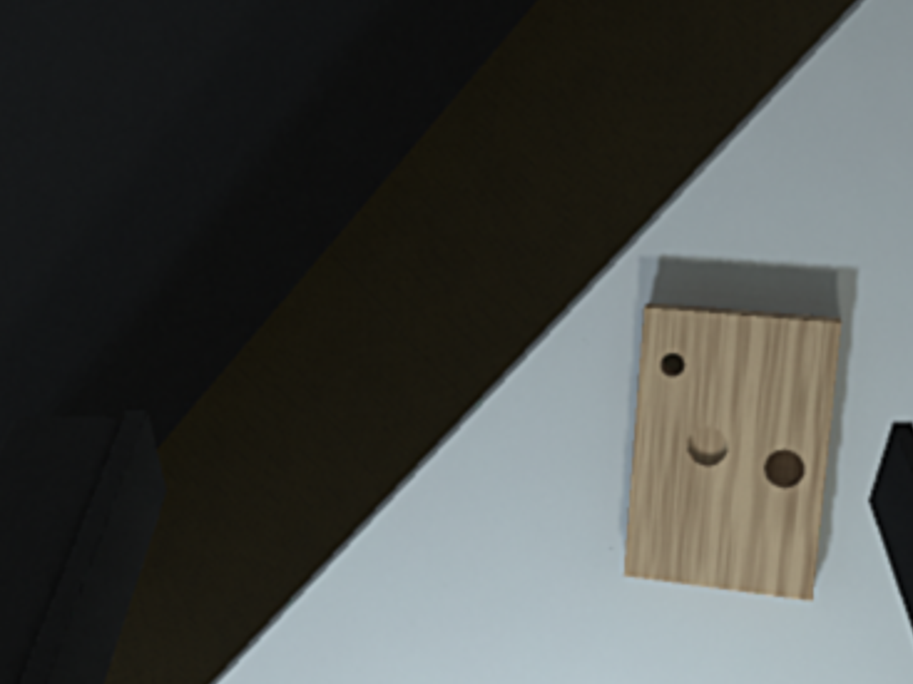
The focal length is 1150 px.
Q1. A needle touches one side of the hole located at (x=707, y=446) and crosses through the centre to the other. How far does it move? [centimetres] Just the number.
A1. 1.3

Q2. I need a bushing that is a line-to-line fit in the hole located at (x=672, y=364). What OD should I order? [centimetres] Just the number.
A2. 0.8

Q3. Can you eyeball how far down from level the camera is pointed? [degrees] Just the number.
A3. 72

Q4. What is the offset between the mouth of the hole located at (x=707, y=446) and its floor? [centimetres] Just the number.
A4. 0.3

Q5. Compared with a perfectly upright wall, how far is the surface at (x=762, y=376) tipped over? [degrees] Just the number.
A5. 90

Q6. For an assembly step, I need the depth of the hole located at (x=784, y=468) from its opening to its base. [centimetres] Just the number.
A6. 1.0

